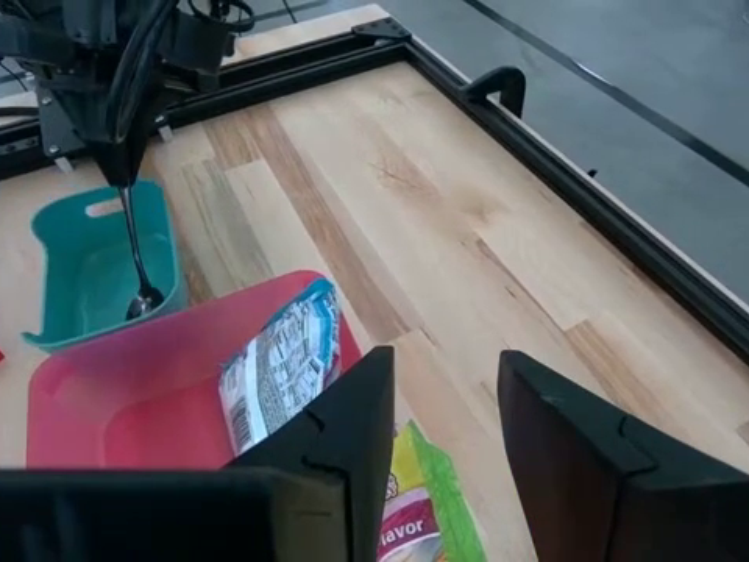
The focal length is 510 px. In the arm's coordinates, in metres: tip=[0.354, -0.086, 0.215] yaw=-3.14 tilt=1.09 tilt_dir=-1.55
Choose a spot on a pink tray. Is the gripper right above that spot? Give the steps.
Pink tray: pixel (125, 403)
Going straight down, the gripper lands at: (437, 540)
Offset right in the image ≈ -0.212 m
Offset up in the image ≈ 0.112 m
Image right, in the arm's axes = (cos(yaw), sin(yaw)) = (cos(-3.14), sin(-3.14)) = (-1.000, -0.002)
Image up, in the arm's axes = (-sin(yaw), cos(yaw)) = (0.002, -1.000)
Move = offset right * image right + offset up * image up = -0.212 * (-1.000, -0.002) + 0.112 * (0.002, -1.000) = (0.212, -0.112) m
Goal = tip + move = (0.354, -0.086) + (0.212, -0.112) = (0.566, -0.198) m
Length of the move = sqrt(0.212^2 + (-0.112)^2) = 0.240 m
Lined up (within 0.02 m)? 0.240 >= 0.02, so no
